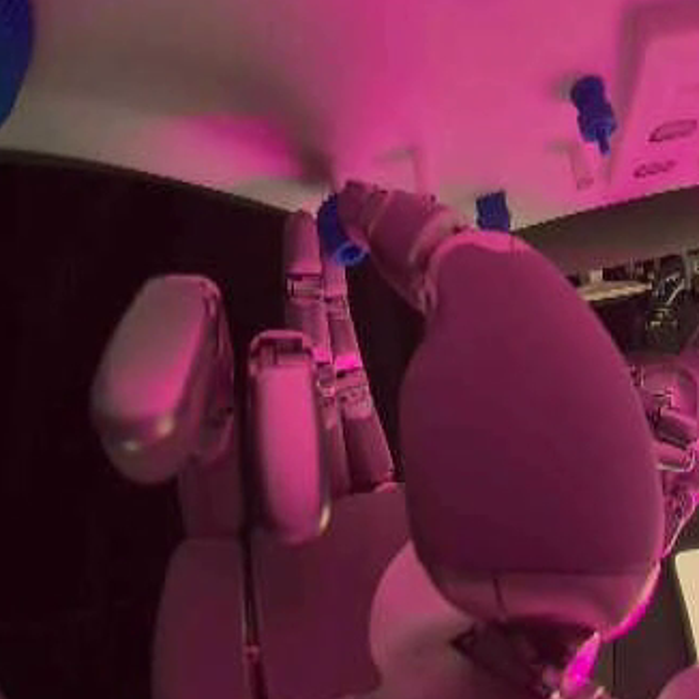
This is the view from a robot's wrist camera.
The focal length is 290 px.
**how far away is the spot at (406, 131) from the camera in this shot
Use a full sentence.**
The distance from the camera to the spot at (406, 131) is 9.5 cm.

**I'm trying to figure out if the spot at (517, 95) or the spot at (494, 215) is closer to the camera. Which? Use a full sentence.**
Between the spot at (517, 95) and the spot at (494, 215), the one closer to the camera is the spot at (517, 95).

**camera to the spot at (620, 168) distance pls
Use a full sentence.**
Relative to the camera, the spot at (620, 168) sits at a depth of 9.4 cm.

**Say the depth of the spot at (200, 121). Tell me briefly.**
The depth of the spot at (200, 121) is 7.6 cm.

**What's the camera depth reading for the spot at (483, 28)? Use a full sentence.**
The range from the camera to the spot at (483, 28) is 5.0 cm.

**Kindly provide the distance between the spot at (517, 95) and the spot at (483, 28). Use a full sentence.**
In the real scene, the spot at (517, 95) and the spot at (483, 28) are separated by 3.1 cm, point to point.

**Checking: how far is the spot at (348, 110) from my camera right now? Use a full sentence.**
In this image, the depth of the spot at (348, 110) is roughly 8.2 cm.

